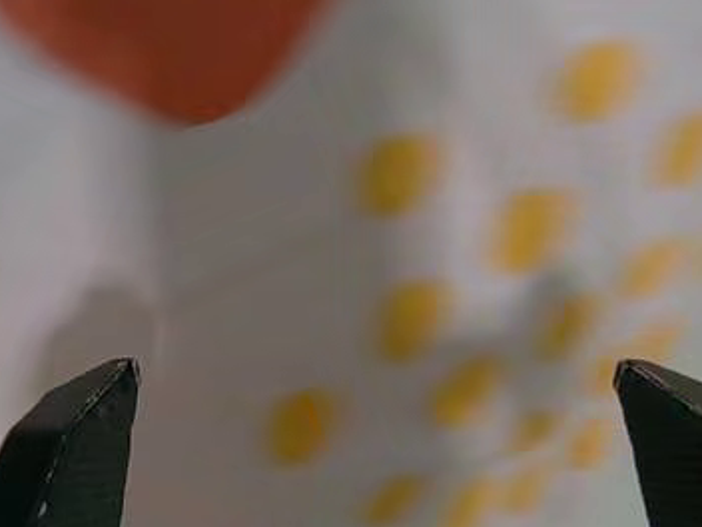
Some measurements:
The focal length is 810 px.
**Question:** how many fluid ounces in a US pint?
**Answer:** There are 16 US fluid ounces in a US pint.

**Question:** The spot at [425, 460] further away than the spot at [66, 392]?
**Answer:** yes

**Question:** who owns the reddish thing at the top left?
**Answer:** Can't tell, a photo doesn't show who it belongs to.

**Question:** How far into the scene is the spot at [467, 214], counting from the camera?
**Answer:** 18.3 centimeters

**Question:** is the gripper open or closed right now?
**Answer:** It's open, with the two fingers well apart at the left and right edges.

**Question:** Looking at this photo, what's the depth of the spot at [617, 156]?
**Answer:** 19.1 centimeters

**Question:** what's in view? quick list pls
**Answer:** Two dark gripper fingers, a blurry reddish-orange rounded object, and a pale surface with yellow spots.

